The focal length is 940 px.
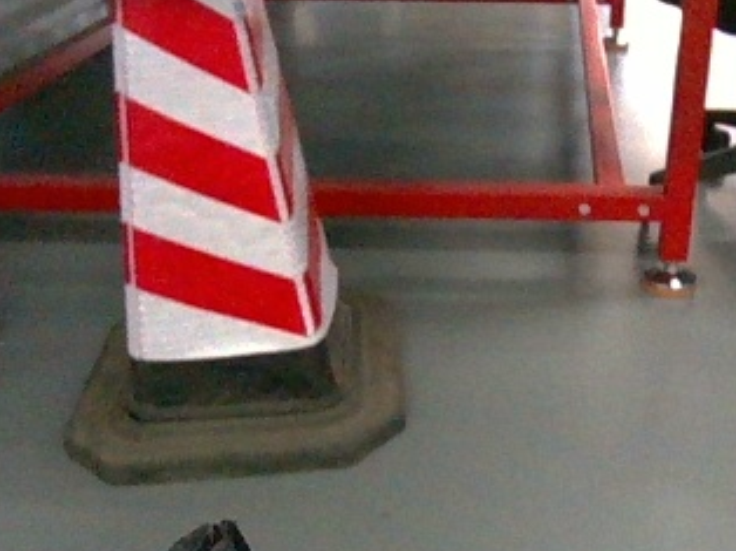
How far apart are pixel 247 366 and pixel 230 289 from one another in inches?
3.58

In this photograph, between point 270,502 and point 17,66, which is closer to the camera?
point 270,502

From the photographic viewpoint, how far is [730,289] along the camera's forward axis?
1.30 m

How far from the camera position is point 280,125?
1015mm

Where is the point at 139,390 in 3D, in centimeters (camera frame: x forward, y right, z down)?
(107.0, -24.4, 12.7)

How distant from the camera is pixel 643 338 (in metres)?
1.21

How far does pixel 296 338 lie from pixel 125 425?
21.2 cm

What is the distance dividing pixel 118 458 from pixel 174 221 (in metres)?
0.26

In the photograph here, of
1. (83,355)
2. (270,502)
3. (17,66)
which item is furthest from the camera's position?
(17,66)

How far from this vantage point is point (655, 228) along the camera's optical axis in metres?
1.51

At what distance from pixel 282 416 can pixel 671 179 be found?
1.969 feet

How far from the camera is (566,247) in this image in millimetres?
1466

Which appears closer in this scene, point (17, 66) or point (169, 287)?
point (169, 287)

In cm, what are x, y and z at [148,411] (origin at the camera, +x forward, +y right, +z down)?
(107.6, -23.6, 15.1)

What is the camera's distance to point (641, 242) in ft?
4.78

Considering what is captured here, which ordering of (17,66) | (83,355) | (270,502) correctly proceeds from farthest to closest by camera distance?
(17,66) > (83,355) > (270,502)

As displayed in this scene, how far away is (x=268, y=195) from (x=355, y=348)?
10.20 inches

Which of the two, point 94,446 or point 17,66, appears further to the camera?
point 17,66

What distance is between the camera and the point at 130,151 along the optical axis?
0.98 m

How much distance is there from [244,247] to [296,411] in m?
0.19

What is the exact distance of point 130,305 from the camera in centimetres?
103.8

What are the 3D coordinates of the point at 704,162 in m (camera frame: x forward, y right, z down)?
(1.450, 0.533, -0.181)

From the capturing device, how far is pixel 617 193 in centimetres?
126.4
